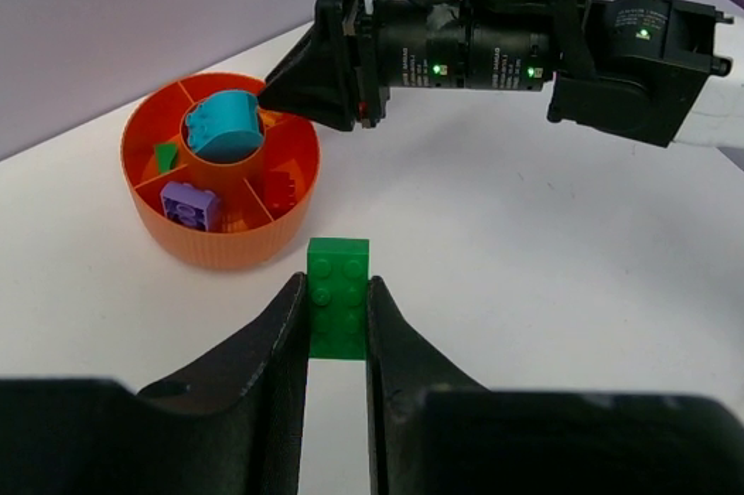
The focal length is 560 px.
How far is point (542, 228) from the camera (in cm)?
59.0
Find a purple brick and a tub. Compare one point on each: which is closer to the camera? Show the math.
Purple brick: at (190, 205), depth ≈ 37.6 cm
Tub: at (214, 246), depth ≈ 41.5 cm
Depths: 37.6 < 41.5
Answer: purple brick
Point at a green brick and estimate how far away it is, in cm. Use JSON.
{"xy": [337, 286], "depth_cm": 13.4}
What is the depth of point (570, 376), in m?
0.514
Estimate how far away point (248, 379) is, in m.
0.078
